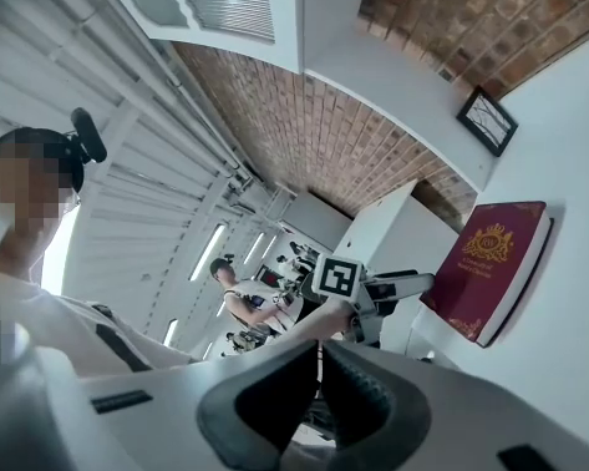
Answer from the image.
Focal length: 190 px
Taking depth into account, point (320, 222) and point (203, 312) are 138.2in apart.
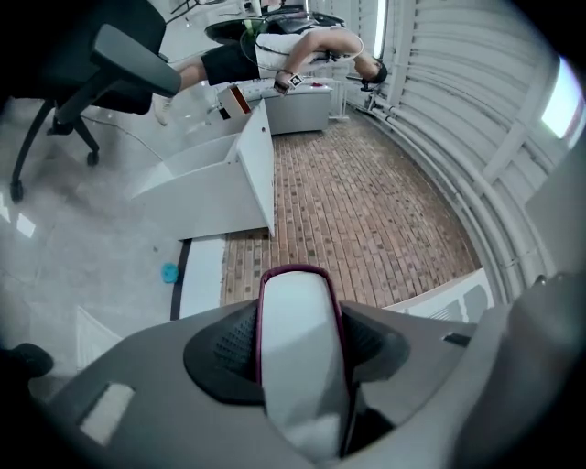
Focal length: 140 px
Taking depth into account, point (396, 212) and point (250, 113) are 56.3in apart.
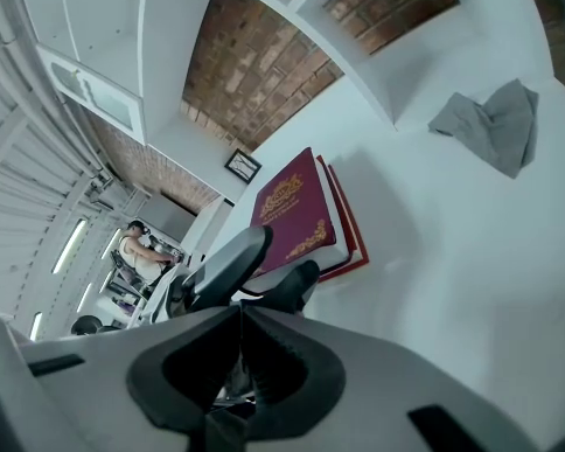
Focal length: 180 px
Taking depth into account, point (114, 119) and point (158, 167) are 51.0in apart.
